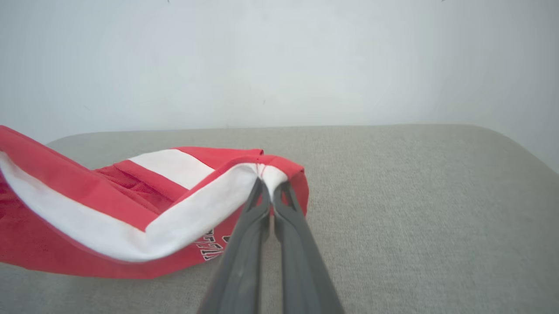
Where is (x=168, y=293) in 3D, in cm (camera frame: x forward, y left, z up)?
(19.7, 10.5, -11.3)

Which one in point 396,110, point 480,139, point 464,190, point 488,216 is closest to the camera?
point 488,216

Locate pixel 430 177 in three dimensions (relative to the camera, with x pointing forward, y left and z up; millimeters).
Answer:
(279, -201, -5)

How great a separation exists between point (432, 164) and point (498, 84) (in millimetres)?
383

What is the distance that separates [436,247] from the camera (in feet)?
0.68

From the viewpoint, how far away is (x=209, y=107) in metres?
0.60

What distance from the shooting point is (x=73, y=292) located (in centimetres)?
20.3

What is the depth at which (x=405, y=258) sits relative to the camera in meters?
0.20

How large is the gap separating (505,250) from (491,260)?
2.3 centimetres

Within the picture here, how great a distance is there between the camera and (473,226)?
220 mm

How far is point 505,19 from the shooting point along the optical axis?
1.284 feet

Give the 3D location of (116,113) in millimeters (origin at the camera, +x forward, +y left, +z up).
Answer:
(653, 511, 189)

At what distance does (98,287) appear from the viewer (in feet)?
0.67

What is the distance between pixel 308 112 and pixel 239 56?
0.718ft

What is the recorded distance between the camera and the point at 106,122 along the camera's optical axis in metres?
0.68

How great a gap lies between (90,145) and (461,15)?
0.81m

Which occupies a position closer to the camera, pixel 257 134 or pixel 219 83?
pixel 257 134

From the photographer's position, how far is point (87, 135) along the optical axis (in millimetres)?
489

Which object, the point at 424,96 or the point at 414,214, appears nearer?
the point at 414,214

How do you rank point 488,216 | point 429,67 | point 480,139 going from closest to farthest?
1. point 488,216
2. point 480,139
3. point 429,67

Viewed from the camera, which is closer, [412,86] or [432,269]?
[432,269]

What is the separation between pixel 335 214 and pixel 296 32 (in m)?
0.42

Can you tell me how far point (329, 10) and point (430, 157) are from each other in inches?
14.11
